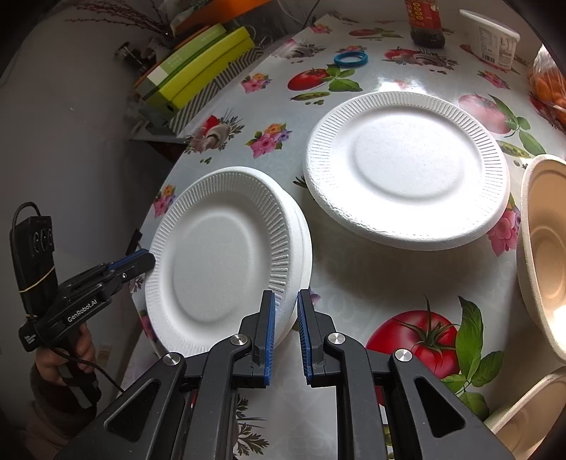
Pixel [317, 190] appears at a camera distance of 151 mm.
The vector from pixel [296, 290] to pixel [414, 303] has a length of 76 mm.
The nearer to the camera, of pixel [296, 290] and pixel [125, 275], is pixel [296, 290].
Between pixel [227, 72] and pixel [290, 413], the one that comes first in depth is pixel [290, 413].
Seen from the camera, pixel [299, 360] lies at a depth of 133 mm.
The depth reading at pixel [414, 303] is 115 mm.
